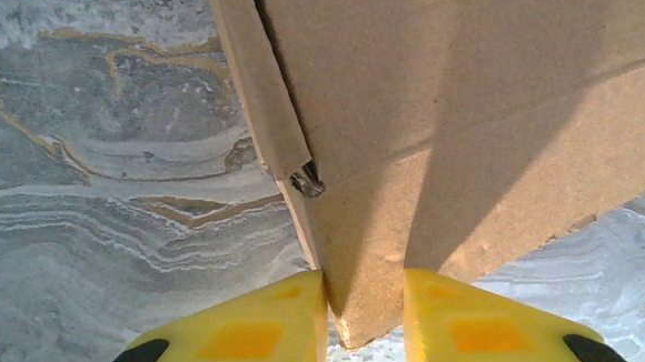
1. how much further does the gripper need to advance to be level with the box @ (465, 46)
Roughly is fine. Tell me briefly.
Estimated 26 millimetres.
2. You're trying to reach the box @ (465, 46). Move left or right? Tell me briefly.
Right, that's it.
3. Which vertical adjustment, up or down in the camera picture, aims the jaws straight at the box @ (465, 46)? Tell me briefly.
Up, in the image.
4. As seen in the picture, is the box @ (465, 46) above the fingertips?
Yes.
